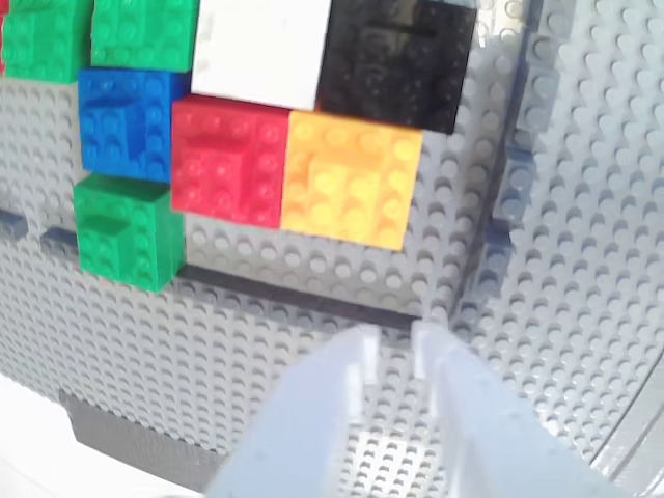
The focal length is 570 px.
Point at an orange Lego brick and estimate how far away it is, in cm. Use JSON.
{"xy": [351, 168], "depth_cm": 12.7}
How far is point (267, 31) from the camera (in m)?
0.121
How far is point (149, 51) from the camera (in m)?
0.127
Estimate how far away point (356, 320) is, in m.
0.175
